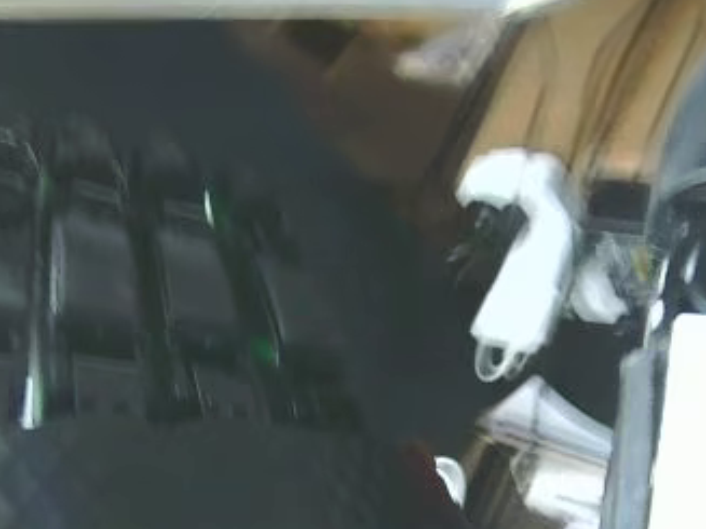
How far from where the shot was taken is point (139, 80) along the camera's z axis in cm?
71.2

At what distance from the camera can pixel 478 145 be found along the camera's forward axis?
0.760m

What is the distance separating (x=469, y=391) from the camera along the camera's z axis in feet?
2.828

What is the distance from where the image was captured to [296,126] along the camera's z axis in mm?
852

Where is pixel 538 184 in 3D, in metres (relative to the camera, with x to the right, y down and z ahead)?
(0.166, -0.069, 0.673)

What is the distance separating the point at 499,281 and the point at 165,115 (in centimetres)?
36.8

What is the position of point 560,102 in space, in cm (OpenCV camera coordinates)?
(19.0, -14.5, 70.0)

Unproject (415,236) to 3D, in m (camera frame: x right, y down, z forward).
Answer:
(0.073, -0.031, 0.869)

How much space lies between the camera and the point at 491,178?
0.704 metres

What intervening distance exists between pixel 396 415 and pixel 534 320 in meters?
0.228

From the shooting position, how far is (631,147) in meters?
0.627

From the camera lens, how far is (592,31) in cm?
71.5

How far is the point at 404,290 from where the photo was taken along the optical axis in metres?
0.877

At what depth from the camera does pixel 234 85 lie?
797mm
